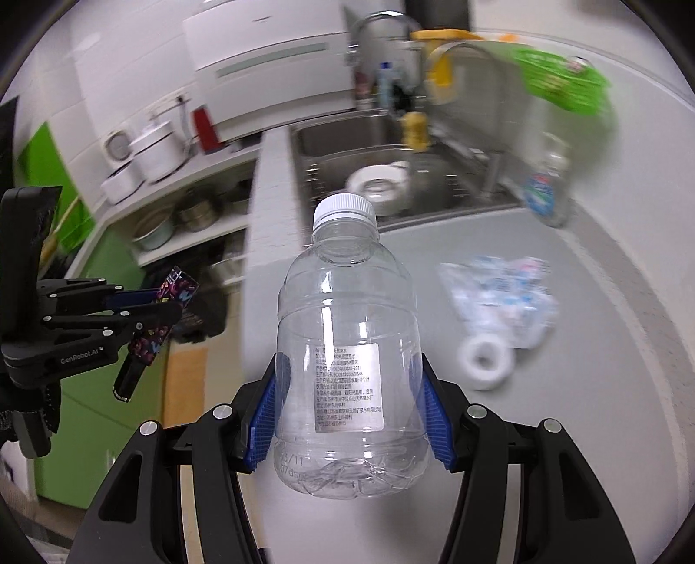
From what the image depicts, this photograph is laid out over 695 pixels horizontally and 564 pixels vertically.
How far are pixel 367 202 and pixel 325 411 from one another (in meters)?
0.10

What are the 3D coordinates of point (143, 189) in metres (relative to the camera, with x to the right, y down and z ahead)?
(-1.017, -0.516, 0.926)

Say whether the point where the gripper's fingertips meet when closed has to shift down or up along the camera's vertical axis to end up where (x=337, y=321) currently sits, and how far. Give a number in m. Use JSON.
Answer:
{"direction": "up", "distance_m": 0.028}

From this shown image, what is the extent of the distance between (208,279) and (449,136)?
1.24m

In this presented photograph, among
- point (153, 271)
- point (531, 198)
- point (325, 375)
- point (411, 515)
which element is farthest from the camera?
point (153, 271)

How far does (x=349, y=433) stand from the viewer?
0.07 m

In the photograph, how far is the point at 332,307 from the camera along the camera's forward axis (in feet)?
0.30

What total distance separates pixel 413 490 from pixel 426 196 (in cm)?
44.4

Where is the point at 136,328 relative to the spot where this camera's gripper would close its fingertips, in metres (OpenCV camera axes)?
(-0.150, -0.014, 0.010)

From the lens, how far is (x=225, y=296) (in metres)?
1.43

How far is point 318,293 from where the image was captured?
0.311ft

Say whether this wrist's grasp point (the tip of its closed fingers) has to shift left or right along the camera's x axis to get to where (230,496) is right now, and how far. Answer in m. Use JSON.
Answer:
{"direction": "left", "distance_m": 0.029}

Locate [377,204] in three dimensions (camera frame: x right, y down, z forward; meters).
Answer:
(0.047, -0.160, 0.450)

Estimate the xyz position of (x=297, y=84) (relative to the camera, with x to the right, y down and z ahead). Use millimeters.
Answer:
(-193, -758, 718)

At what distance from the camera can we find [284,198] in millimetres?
480

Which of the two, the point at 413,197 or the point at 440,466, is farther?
the point at 413,197

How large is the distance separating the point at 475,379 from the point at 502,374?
25 mm

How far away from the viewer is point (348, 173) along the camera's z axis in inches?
25.14

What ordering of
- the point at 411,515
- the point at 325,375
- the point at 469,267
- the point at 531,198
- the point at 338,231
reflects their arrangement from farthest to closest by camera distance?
the point at 531,198, the point at 469,267, the point at 411,515, the point at 338,231, the point at 325,375

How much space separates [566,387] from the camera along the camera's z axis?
0.20 meters

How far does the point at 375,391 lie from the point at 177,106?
1.51 m

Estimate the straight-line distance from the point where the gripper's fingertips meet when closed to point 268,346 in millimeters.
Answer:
184

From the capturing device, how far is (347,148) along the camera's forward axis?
920 mm

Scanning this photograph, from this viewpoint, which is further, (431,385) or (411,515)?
(411,515)

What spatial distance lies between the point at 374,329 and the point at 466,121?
0.70 metres

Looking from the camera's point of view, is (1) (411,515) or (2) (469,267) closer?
(1) (411,515)

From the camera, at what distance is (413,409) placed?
0.08 metres
